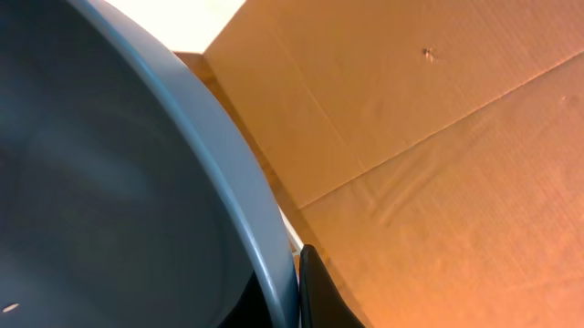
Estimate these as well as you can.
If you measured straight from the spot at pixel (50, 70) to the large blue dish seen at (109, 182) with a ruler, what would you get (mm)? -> 47
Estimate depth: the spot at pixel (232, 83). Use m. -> 0.641
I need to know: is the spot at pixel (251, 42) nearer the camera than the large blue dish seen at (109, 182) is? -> Nope
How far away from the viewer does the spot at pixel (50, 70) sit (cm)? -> 10.6
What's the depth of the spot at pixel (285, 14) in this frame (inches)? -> 21.3
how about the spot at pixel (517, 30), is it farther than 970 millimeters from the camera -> Nope
